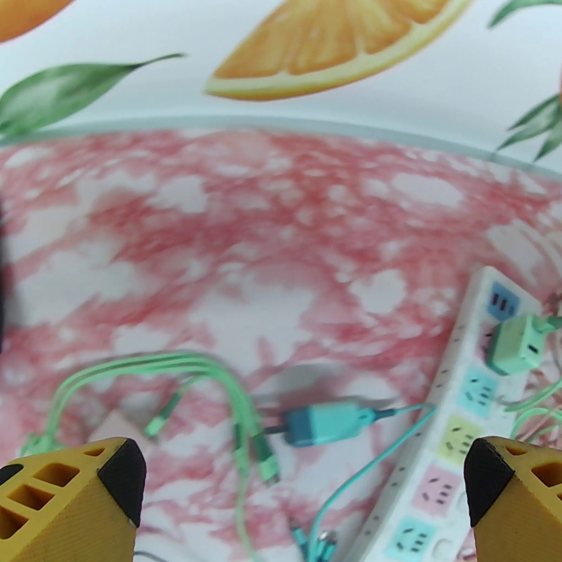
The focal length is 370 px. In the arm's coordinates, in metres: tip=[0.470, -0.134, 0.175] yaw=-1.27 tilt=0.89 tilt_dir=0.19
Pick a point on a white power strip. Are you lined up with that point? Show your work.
White power strip: pixel (419, 520)
Going straight down, the gripper lands at: (250, 442)
Offset right in the picture ≈ 0.116 m
Offset up in the picture ≈ -0.065 m
Picture right, in the arm's axes = (cos(yaw), sin(yaw)) = (cos(-1.27), sin(-1.27)) = (0.296, -0.955)
Picture up, in the arm's axes = (-sin(yaw), cos(yaw)) = (0.955, 0.296)
Move = offset right × picture right + offset up × picture up = 0.116 × (0.296, -0.955) + (-0.065) × (0.955, 0.296) = (-0.028, -0.130) m
Goal = tip + move = (0.470, -0.134) + (-0.028, -0.130) = (0.442, -0.264) m
Length of the move = √((-0.028)² + (-0.130)²) = 0.133 m
Lined up (within 0.02 m)? 0.133 ≥ 0.02, so no
